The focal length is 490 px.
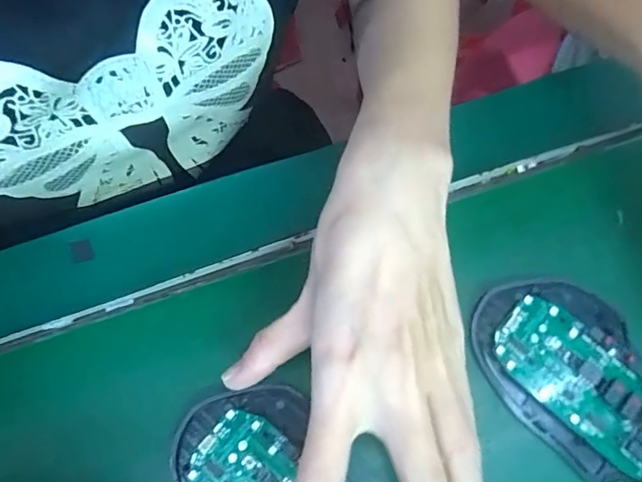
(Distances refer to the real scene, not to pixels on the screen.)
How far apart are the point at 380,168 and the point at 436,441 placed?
0.357ft

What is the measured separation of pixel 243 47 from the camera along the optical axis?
25.3 cm

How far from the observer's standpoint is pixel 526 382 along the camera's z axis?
0.760 ft

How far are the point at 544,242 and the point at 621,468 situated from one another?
13.8 cm

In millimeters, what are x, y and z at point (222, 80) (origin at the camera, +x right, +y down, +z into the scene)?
(-51, -83, 259)

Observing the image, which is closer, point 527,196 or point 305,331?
point 305,331

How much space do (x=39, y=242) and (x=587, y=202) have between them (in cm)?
32.8

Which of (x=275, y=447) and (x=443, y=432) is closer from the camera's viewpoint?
(x=443, y=432)

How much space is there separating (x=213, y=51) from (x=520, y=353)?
210 mm

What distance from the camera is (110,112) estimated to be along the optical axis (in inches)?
9.48

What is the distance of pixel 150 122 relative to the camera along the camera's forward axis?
25.2 centimetres

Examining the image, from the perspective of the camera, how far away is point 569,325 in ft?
0.790

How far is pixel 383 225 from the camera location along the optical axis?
0.188m

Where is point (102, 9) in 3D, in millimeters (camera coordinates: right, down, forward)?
(-91, -97, 209)

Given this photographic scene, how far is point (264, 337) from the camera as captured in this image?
0.707 feet

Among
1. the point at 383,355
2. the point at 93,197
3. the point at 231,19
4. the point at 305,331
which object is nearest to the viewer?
the point at 383,355

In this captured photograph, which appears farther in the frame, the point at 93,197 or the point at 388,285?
the point at 93,197

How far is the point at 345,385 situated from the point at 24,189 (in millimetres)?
191

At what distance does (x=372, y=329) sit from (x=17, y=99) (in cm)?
17.4

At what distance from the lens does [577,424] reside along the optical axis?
0.732 feet

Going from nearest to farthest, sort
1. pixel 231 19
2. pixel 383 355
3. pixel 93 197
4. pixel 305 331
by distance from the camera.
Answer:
pixel 383 355, pixel 305 331, pixel 231 19, pixel 93 197

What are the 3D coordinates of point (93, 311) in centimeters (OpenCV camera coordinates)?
(-12.5, 3.9, 26.8)

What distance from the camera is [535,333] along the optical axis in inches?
9.47
